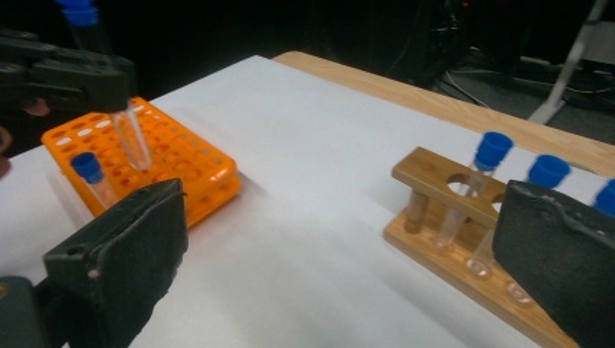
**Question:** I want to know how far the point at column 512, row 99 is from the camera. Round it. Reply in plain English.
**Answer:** The point at column 512, row 99 has a depth from the camera of 63 in.

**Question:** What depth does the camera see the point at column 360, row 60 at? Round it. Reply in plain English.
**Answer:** The point at column 360, row 60 appears at a camera distance of 63 in.

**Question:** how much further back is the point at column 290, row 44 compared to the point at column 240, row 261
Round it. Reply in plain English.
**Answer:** The depth gap between the point at column 240, row 261 and the farther point at column 290, row 44 is 53 in.

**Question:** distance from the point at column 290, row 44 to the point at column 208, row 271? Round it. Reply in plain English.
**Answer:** The straight-line distance between the point at column 290, row 44 and the point at column 208, row 271 is 60 in.

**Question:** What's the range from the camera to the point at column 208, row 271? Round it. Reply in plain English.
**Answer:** Seen from the camera, the point at column 208, row 271 lies at a depth of 11 in.

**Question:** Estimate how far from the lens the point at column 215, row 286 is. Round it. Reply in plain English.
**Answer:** The camera sees the point at column 215, row 286 at a depth of 10 in.

